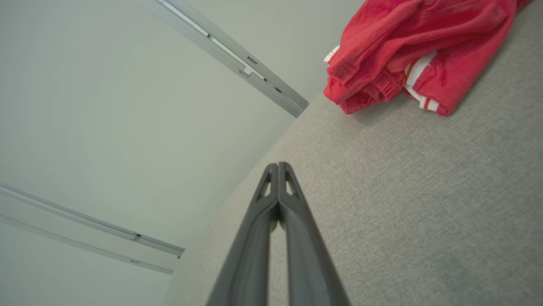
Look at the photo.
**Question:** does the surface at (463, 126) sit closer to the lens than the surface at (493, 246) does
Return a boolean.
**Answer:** false

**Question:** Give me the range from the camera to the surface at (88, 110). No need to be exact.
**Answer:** about 28 inches

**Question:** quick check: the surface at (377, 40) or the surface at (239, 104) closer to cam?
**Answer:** the surface at (377, 40)

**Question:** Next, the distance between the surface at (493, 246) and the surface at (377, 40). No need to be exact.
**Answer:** about 7 inches

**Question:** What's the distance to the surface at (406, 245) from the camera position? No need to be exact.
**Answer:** about 6 inches

